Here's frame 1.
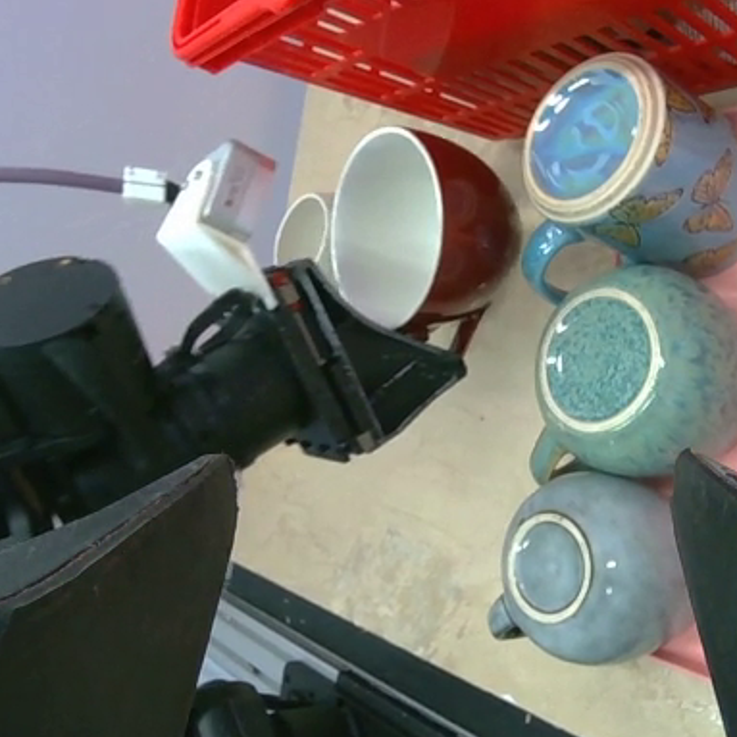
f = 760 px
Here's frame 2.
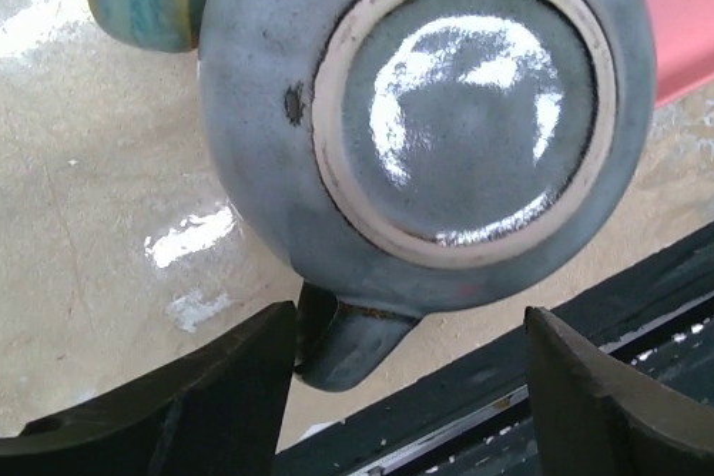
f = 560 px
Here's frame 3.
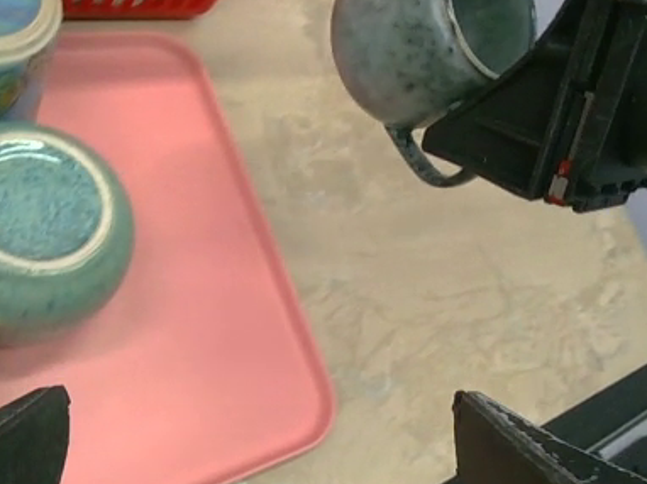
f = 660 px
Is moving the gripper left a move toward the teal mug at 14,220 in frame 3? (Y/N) Y.
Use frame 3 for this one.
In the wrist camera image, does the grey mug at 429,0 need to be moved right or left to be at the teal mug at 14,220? left
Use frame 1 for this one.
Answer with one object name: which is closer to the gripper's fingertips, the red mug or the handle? handle
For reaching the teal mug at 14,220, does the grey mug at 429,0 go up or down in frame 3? down
